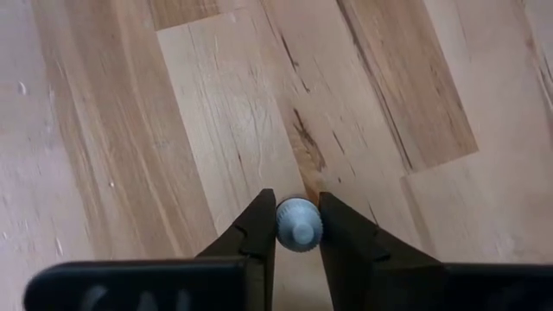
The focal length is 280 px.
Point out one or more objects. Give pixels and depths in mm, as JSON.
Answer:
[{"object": "tiny food coloring bottle", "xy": [299, 226], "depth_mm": 86}]

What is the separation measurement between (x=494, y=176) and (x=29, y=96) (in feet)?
0.726

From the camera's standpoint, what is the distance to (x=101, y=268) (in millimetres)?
35

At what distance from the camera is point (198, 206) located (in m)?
0.125

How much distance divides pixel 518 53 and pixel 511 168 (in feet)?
0.196

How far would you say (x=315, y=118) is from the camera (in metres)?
0.132

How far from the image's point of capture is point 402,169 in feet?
0.436

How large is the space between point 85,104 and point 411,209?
0.521 ft

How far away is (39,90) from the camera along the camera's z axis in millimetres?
125

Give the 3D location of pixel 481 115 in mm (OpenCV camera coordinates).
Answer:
(101, -21, 137)

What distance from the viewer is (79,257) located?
120mm

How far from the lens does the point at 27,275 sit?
11.8 cm

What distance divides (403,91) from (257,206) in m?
0.096

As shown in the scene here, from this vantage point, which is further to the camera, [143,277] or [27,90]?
[27,90]

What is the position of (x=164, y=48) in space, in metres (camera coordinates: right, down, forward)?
(-0.054, -0.051, 0.131)

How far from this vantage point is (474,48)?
5.52 inches
